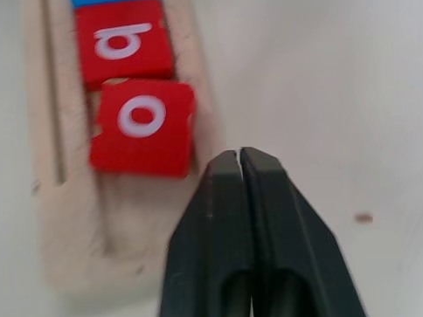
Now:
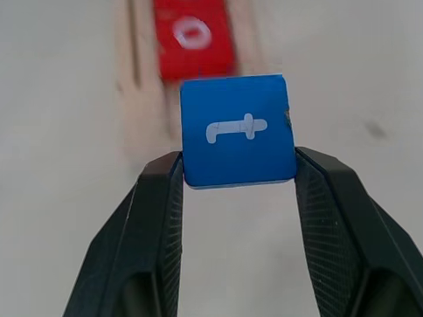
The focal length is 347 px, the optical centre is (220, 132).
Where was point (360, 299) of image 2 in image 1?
on the gripper
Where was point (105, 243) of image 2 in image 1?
on the gripper
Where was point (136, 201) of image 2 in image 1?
on the gripper
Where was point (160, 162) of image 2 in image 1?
on the gripper
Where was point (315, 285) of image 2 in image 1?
on the gripper
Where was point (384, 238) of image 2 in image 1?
on the gripper
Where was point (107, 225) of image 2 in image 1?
on the gripper
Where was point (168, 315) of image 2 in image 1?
on the gripper
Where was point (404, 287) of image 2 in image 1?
on the gripper
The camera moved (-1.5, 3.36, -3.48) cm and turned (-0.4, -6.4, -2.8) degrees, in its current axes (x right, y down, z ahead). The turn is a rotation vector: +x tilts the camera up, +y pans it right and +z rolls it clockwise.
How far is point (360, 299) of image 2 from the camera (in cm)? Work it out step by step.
Same point in image 1: it moves with the camera, so can't triangulate
Depth by eye ≈ 6.1 cm
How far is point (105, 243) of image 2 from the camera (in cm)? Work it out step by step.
Same point in image 1: it moves with the camera, so can't triangulate
Depth by eye ≈ 6.4 cm
